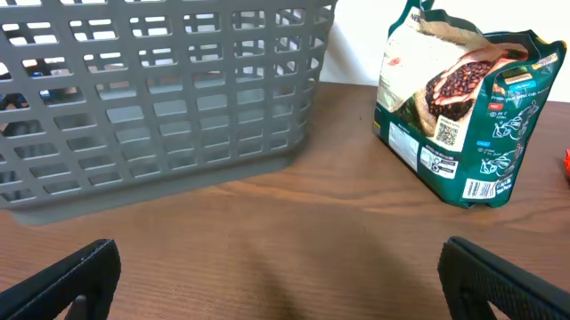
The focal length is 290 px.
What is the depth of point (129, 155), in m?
0.27
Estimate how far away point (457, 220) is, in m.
0.32
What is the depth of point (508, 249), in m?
0.29
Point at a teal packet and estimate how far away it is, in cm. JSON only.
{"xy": [468, 78], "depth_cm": 27.1}
